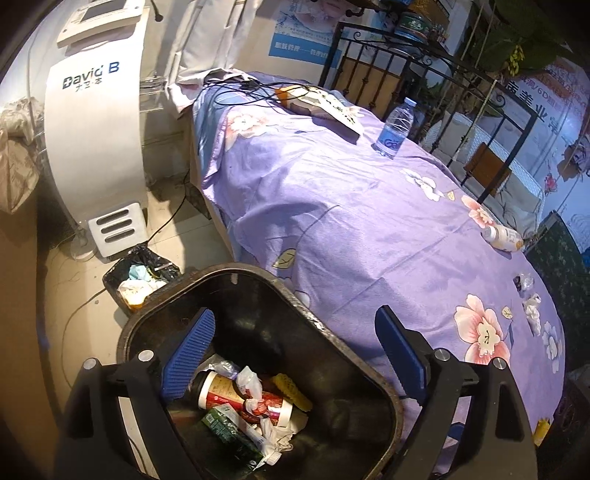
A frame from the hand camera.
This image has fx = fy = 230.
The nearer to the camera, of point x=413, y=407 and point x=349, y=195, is point x=413, y=407.
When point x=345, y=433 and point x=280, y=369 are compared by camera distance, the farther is point x=280, y=369.
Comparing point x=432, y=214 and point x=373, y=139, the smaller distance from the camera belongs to point x=432, y=214.
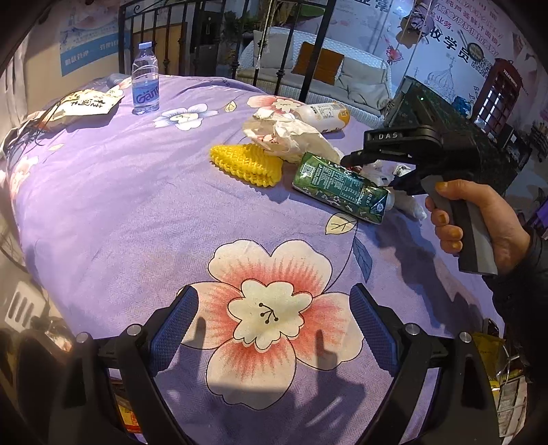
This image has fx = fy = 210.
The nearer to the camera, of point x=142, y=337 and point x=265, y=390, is point x=142, y=337.
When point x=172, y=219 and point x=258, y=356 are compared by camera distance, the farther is point x=172, y=219.
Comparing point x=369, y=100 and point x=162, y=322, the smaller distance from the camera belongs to point x=162, y=322.
